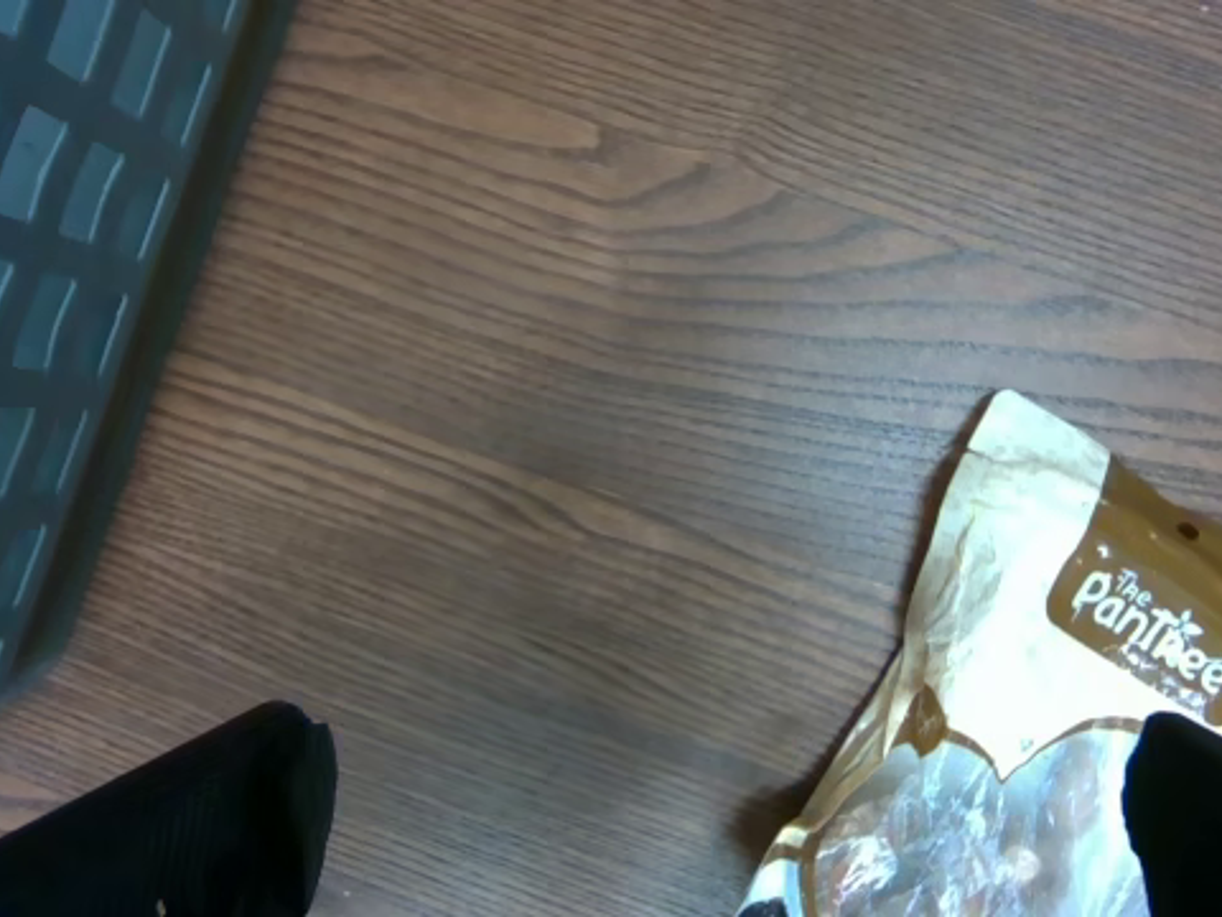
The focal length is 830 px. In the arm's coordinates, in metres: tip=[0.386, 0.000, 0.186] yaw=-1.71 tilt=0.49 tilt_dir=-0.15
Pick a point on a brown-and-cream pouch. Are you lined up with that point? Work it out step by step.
Brown-and-cream pouch: pixel (1103, 612)
Spot straight below the gripper: (708, 576)
Gap right in the image ≈ 0.125 m
Gap up in the image ≈ -0.009 m
Image right, in the arm's axes = (cos(yaw), sin(yaw)) = (cos(-1.71), sin(-1.71)) = (-0.139, -0.990)
Image up, in the arm's axes = (-sin(yaw), cos(yaw)) = (0.990, -0.139)
Move = gap right × image right + gap up × image up = 0.125 × (-0.139, -0.990) + (-0.009) × (0.990, -0.139) = (-0.026, -0.122) m
Goal = tip + move = (0.386, 0.000) + (-0.026, -0.122) = (0.360, -0.122) m
Distance to move = √((-0.026)² + (-0.122)²) = 0.125 m
Lined up (within 0.02 m)? 0.125 ≥ 0.02, so no
